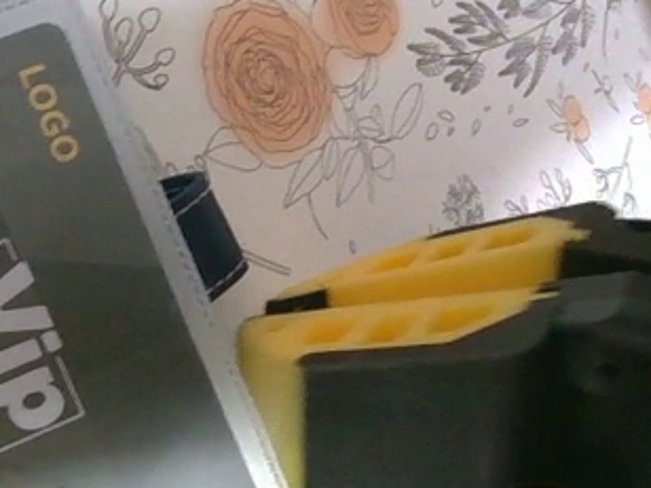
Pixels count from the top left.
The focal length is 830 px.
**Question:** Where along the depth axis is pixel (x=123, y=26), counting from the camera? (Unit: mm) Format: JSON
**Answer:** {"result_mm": 168}

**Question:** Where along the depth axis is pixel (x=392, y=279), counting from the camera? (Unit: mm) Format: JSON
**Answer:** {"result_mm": 158}

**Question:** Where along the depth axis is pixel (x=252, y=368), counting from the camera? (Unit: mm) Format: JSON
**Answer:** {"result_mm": 143}

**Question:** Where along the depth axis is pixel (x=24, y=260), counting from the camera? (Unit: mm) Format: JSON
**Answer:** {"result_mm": 123}

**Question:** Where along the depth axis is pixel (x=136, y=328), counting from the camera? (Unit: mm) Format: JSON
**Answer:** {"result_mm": 128}

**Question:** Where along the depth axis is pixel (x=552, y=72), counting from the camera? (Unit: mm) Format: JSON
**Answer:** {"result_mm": 284}

